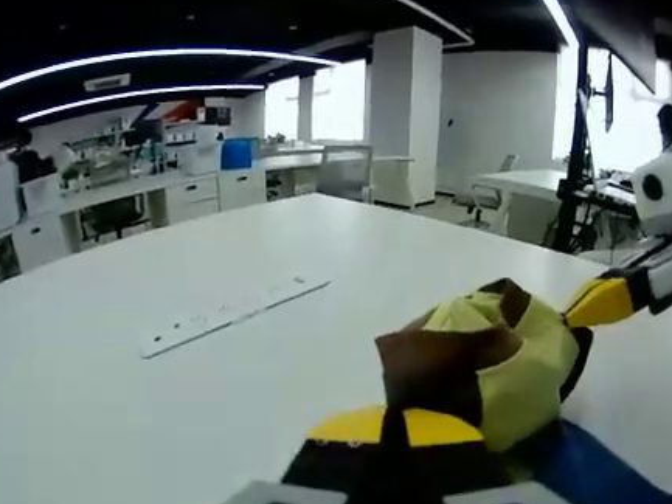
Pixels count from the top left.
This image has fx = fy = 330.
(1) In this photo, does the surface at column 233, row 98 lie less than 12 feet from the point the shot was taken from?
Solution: No.
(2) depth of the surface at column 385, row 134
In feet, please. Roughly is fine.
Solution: 14 feet.
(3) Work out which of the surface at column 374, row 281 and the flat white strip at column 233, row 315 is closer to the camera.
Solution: The flat white strip at column 233, row 315.
